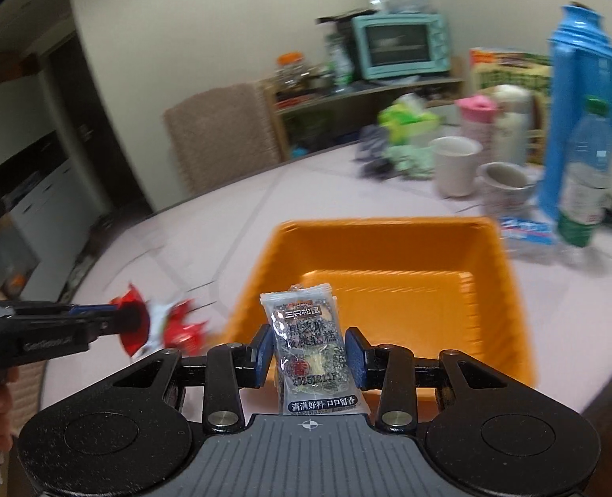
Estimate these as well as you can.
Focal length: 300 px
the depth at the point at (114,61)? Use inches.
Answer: Around 40 inches
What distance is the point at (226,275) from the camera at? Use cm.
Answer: Around 44 centimeters
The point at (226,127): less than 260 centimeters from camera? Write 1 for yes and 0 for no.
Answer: 1
